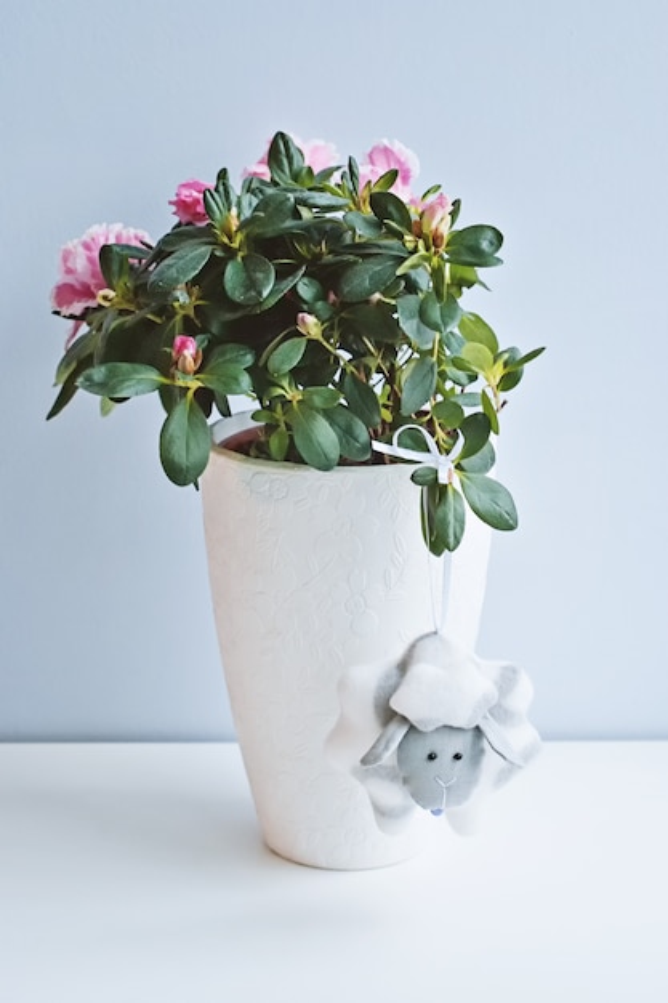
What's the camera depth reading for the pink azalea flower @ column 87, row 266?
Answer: About 111 cm
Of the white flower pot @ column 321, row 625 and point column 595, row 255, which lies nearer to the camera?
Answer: The white flower pot @ column 321, row 625
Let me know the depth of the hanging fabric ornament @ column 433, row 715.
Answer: About 104 cm
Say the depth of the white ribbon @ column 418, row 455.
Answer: About 107 cm
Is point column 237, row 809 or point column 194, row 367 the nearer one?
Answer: Point column 194, row 367
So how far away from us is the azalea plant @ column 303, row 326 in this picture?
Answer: About 106 cm
